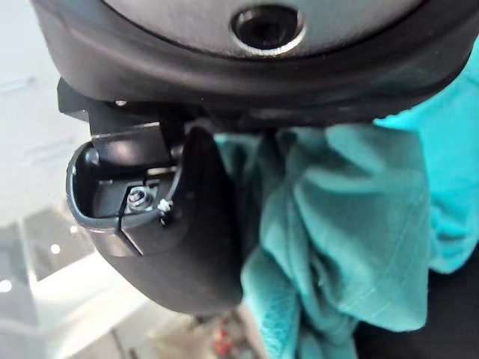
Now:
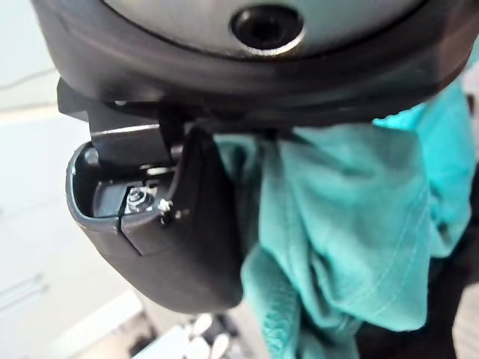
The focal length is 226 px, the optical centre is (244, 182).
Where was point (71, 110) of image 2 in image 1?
on the gripper
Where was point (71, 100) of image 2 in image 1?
on the gripper
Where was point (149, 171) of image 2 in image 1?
moved
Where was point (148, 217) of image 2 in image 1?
moved
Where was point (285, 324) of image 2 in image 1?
moved
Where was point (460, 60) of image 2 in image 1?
on the gripper
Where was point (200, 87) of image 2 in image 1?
on the gripper
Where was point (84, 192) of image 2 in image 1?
on the gripper
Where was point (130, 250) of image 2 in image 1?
on the gripper
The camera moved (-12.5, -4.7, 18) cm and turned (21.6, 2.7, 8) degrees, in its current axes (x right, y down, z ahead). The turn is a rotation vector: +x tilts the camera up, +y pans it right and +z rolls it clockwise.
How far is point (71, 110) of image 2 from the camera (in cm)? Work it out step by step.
In image 1: it moves with the camera, so can't triangulate
Depth by eye ≈ 6.3 cm
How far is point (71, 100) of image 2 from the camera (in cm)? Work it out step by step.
In image 1: it moves with the camera, so can't triangulate
Depth by eye ≈ 6.4 cm
